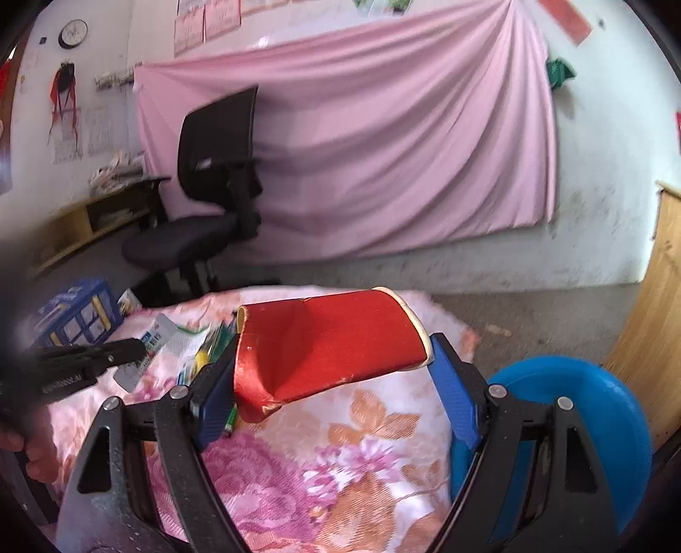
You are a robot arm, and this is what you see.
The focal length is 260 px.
<question>Which one is more in the foreground, the crushed red paper cup located at <328, 340> or the tube located at <151, 336>?</question>
<answer>the crushed red paper cup</answer>
<question>Which one is more in the foreground, pixel <375, 457> or pixel <198, 211>?</question>
<answer>pixel <375, 457></answer>
<question>Which one is more in the foreground, pixel <289, 174> or pixel <225, 125>?</question>
<answer>pixel <225, 125></answer>
<question>Give the depth of pixel <390, 266> relative to the camera. A rough figure will do. Write numbers in words.</question>
<answer>forty-six inches</answer>
<question>Camera-to-pixel <324, 222> range? A rough figure will do. Write numbers in words.</question>
<answer>forty-one inches</answer>
<question>At what distance from the camera does pixel <353, 244> appear? A rough figure will do. Write numbers in words.</question>
<answer>forty-two inches</answer>
<question>Distance from the crushed red paper cup located at <328, 340> to the tube located at <151, 336>? A rough figure will do. Write numbers in words.</question>
<answer>seven inches</answer>
